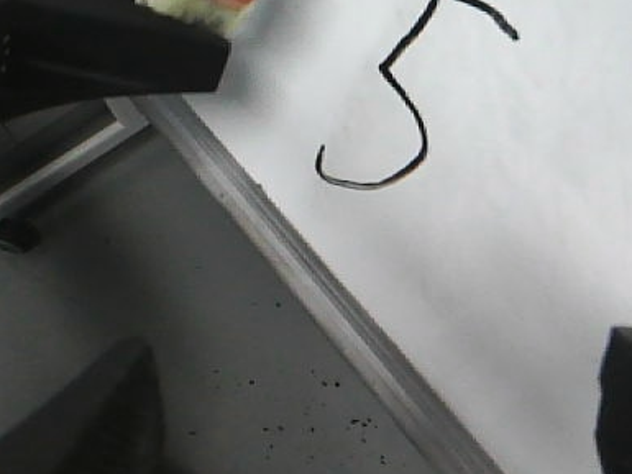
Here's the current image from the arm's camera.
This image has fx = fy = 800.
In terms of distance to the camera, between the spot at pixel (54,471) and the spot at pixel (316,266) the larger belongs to the spot at pixel (316,266).
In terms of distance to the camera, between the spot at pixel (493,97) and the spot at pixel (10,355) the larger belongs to the spot at pixel (10,355).
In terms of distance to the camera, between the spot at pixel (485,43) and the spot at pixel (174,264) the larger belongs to the spot at pixel (174,264).
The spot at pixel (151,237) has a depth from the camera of 139.7 cm.
